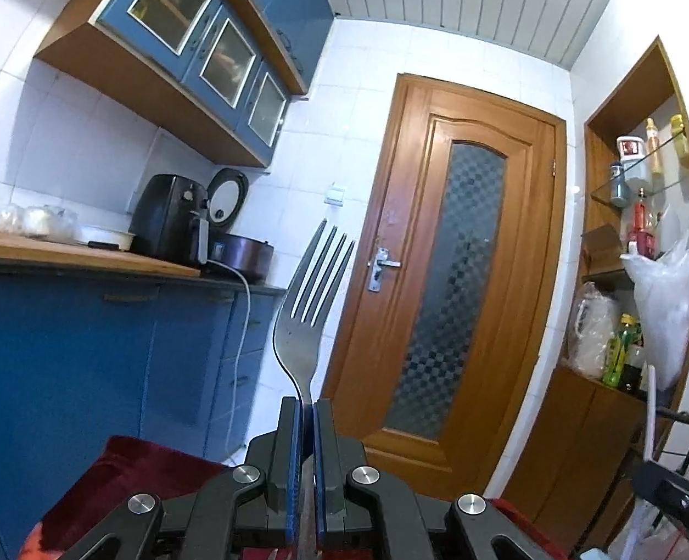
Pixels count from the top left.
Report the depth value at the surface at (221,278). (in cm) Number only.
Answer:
95.0
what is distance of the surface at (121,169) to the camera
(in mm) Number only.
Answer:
982
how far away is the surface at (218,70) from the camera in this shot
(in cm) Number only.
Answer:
94.3
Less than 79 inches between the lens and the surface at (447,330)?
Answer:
yes
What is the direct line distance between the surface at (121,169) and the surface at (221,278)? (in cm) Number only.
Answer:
59.3
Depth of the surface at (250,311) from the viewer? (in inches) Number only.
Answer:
47.0
